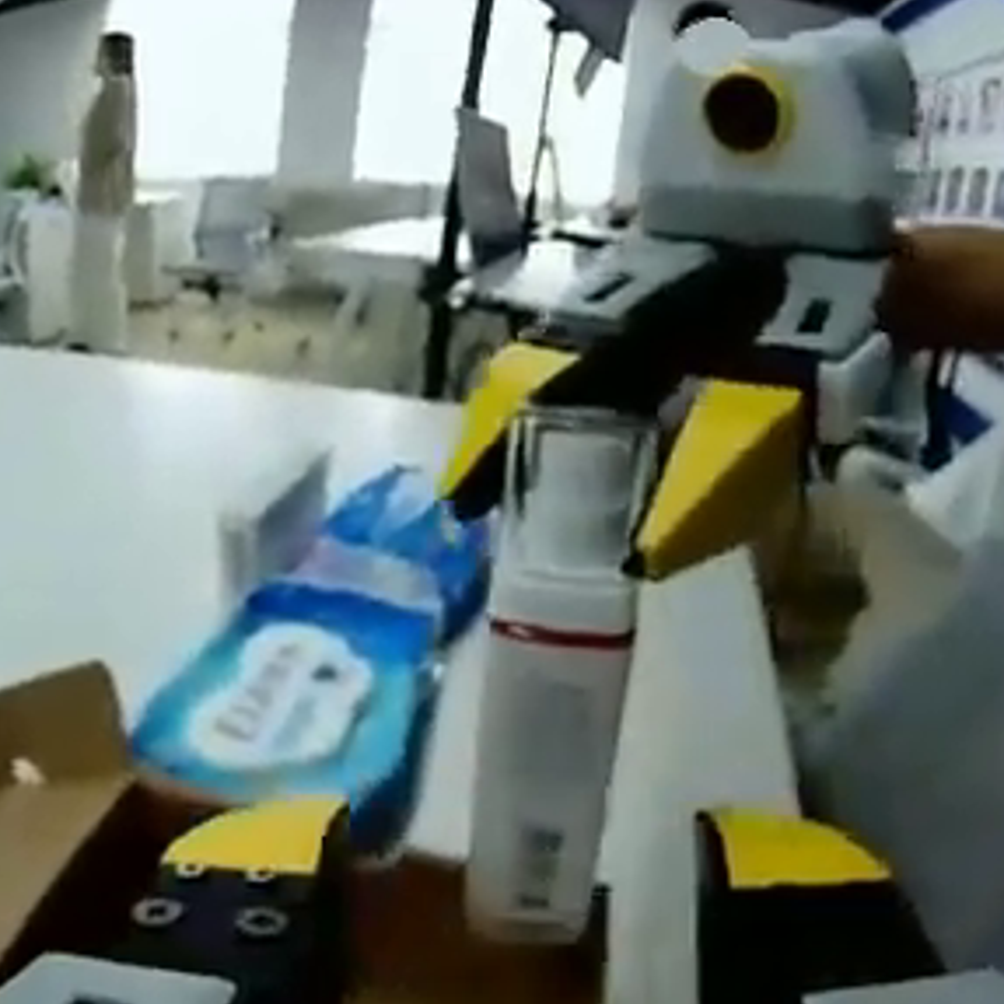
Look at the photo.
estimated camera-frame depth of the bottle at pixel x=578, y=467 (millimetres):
134
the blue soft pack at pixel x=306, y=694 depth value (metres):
0.330
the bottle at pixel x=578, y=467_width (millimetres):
27
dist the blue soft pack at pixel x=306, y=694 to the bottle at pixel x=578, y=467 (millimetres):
251
